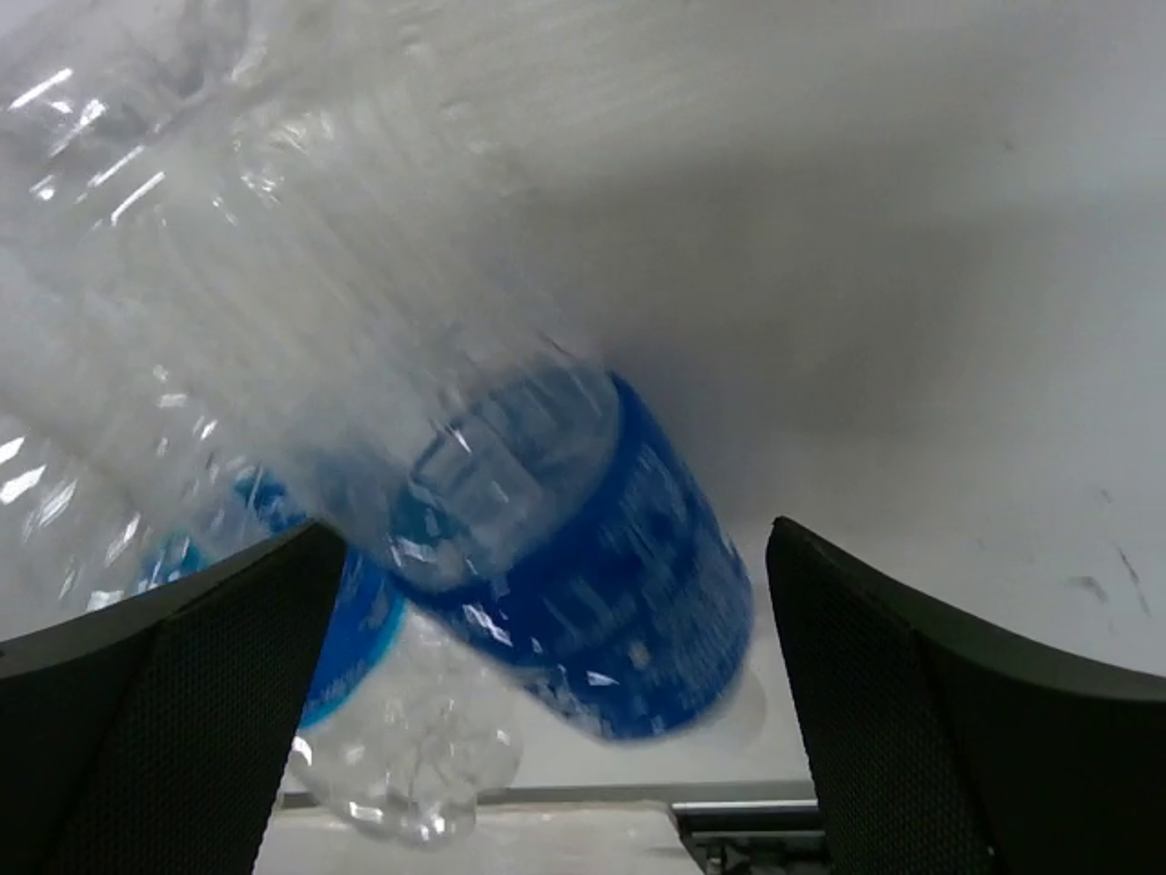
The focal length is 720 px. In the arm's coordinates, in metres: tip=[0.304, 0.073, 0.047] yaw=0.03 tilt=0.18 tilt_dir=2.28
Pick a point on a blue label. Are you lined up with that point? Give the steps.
Blue label: at (622, 620)
Going straight down, the gripper lands at: (553, 527)
Offset right in the picture ≈ 0.017 m
Offset up in the picture ≈ -0.008 m
Picture right, in the arm's axes = (cos(yaw), sin(yaw)) = (cos(0.03), sin(0.03)) = (1.000, 0.030)
Picture up, in the arm's axes = (-sin(yaw), cos(yaw)) = (-0.030, 1.000)
Move = offset right × picture right + offset up × picture up = 0.017 × (1.000, 0.030) + (-0.008) × (-0.030, 1.000) = (0.017, -0.007) m
Goal = tip + move = (0.304, 0.073) + (0.017, -0.007) = (0.321, 0.066) m
Distance to move = √(0.017² + (-0.007)²) = 0.018 m
Lined up (within 0.02 m)? 0.018 < 0.02, so yes
